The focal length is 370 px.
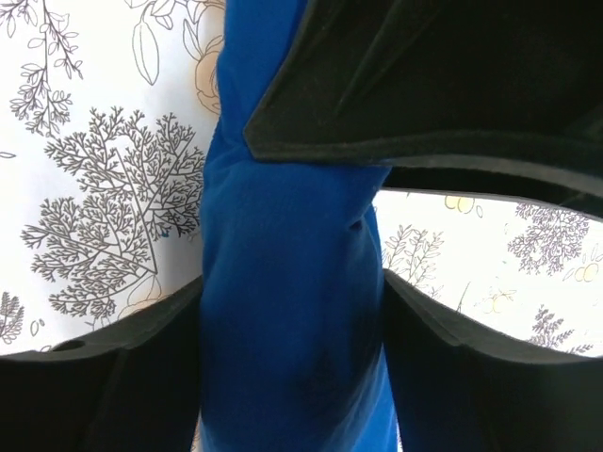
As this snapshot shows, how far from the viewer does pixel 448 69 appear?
2.56 inches

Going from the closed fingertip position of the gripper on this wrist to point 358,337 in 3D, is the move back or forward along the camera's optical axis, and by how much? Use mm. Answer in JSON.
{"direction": "back", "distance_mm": 44}

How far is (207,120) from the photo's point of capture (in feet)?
0.457

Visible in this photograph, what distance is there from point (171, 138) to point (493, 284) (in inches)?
6.62

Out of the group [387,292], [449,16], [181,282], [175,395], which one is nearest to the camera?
[449,16]

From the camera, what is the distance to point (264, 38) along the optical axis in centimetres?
10.0

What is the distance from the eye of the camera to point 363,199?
0.092 m

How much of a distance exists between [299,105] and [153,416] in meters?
0.080

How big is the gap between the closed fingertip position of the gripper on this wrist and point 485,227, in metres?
0.099

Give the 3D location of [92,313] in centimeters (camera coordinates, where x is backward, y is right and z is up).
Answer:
(-14.4, -8.2, -3.3)

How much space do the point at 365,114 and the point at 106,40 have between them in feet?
0.333

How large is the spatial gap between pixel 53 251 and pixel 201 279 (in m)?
0.058

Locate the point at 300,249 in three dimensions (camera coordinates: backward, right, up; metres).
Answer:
(-0.091, 0.000, -0.005)

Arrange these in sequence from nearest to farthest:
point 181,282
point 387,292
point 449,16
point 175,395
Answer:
point 449,16 → point 175,395 → point 387,292 → point 181,282

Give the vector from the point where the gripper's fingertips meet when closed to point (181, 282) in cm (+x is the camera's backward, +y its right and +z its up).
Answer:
(-0.1, -4.8, -0.2)

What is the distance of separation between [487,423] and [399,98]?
61mm

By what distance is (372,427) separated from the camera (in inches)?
5.36

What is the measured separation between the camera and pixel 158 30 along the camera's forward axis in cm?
12.9

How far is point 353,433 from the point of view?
0.382 ft

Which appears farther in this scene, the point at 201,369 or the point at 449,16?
the point at 201,369

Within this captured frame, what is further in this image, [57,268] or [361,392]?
[57,268]

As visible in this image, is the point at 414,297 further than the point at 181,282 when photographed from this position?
No

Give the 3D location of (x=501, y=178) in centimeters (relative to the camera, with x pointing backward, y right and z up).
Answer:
(-9.1, 4.9, 1.3)

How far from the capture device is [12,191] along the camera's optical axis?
12.9 cm

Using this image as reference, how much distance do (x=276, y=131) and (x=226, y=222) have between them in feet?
0.090

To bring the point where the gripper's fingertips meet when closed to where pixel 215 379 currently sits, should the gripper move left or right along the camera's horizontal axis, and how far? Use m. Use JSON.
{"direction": "left", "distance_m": 0.022}

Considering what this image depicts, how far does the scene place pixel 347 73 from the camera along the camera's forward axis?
0.083m
